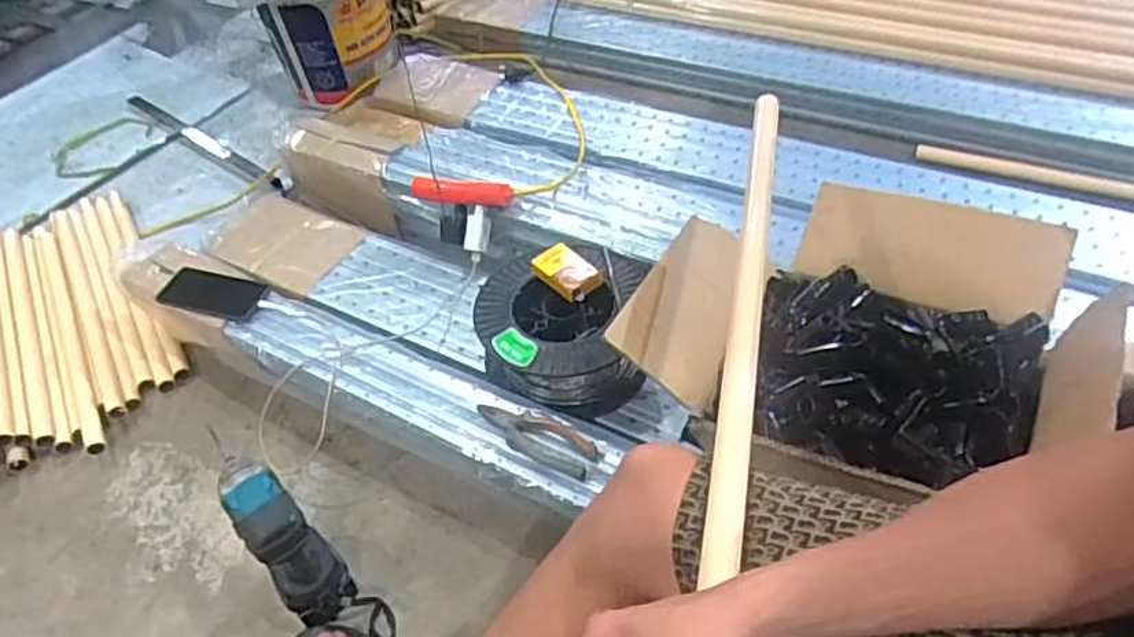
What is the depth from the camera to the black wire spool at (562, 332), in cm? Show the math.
Edge pixels: (486, 372), (643, 372)
Real size across the view ~ 22.2 cm
Size in the image = 643 - 486 = 157 px
Focal length ~ 790 px
Distance from the camera = focal length * real size / size in the image = 790 * 22.2 / 157 = 111.7 cm
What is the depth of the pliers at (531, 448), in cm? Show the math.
Edge pixels: (476, 406), (600, 461)
Real size across the view ~ 16.5 cm
Size in the image = sqrt((600 - 476)**2 + (461 - 406)**2) = 136 px
Distance from the camera = focal length * real size / size in the image = 790 * 16.5 / 136 = 95.8 cm
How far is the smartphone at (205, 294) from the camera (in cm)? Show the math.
Edge pixels: (165, 284), (258, 306)
Real size across the view ~ 14.2 cm
Size in the image = sqrt((258 - 165)**2 + (306 - 284)**2) = 96 px
Distance from the camera = focal length * real size / size in the image = 790 * 14.2 / 96 = 116.9 cm
